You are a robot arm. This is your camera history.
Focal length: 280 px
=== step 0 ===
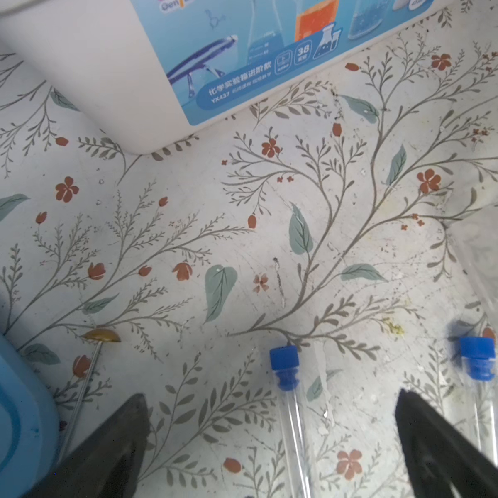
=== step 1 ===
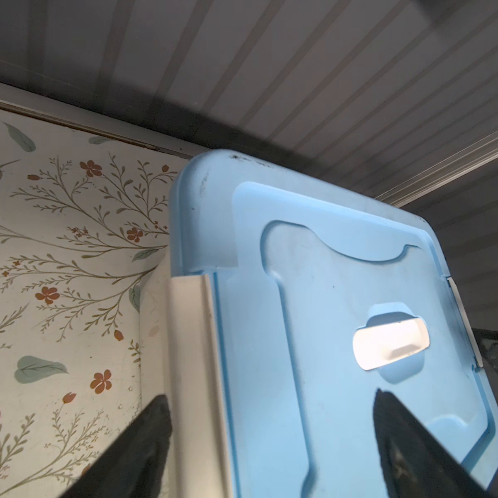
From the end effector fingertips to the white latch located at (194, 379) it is 3.8 centimetres.
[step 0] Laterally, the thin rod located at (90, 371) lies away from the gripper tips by 10.4 centimetres to the left.
